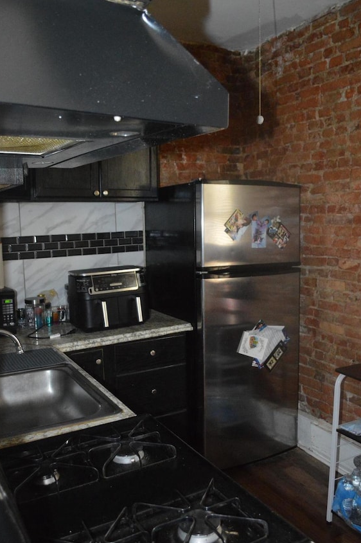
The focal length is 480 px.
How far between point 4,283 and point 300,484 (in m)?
2.11

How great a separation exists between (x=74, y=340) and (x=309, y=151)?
5.89 feet

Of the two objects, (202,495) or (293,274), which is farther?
(293,274)

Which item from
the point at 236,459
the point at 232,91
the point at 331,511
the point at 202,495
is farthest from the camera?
the point at 232,91

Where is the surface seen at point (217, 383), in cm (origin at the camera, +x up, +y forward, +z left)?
(-65, 278, -21)

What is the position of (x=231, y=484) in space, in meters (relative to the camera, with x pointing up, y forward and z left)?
(-0.49, 1.10, -0.12)

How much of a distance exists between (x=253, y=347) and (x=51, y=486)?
1.88 metres

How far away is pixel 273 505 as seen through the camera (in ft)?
8.30

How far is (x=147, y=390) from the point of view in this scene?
2766 mm

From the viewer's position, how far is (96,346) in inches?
102

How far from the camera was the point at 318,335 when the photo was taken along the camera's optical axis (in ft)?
9.71

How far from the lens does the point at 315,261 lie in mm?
2948

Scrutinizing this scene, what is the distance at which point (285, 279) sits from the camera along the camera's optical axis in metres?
2.93

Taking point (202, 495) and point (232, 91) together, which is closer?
point (202, 495)

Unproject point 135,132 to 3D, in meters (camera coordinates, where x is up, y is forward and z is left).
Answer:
(0.26, 0.88, 0.08)

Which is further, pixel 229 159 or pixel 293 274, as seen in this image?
pixel 229 159

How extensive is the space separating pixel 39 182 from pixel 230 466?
79.0 inches

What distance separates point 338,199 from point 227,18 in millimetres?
1286

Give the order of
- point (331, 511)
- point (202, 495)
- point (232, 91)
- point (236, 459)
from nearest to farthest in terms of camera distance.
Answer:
point (202, 495)
point (331, 511)
point (236, 459)
point (232, 91)

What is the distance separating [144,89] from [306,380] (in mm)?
2707

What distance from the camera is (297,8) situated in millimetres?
2731

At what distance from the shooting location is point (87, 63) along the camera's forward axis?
662 mm

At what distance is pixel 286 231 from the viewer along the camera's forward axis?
2.91m
